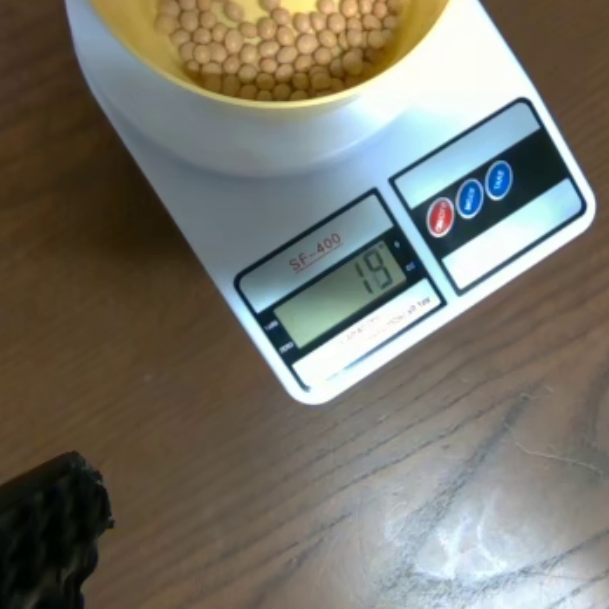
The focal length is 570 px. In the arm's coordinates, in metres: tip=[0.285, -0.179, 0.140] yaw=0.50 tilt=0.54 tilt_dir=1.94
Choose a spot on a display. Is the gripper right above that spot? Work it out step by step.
Display: pixel (369, 276)
Where the gripper would land: (337, 400)
Error right in the image ~ 0.011 m
Error up in the image ~ 0.051 m
Image right, in the arm's axes = (cos(yaw), sin(yaw)) = (cos(0.50), sin(0.50)) = (0.878, 0.479)
Image up, in the arm's axes = (-sin(yaw), cos(yaw)) = (-0.479, 0.878)
Move = error right * image right + error up * image up = 0.011 * (0.878, 0.479) + 0.051 * (-0.479, 0.878) = (-0.015, 0.050) m
Target = tip + move = (0.285, -0.179) + (-0.015, 0.050) = (0.270, -0.129) m
Length of the move = sqrt((-0.015)**2 + 0.050**2) = 0.052 m
Lined up (within 0.02 m)? 0.052 >= 0.02, so no
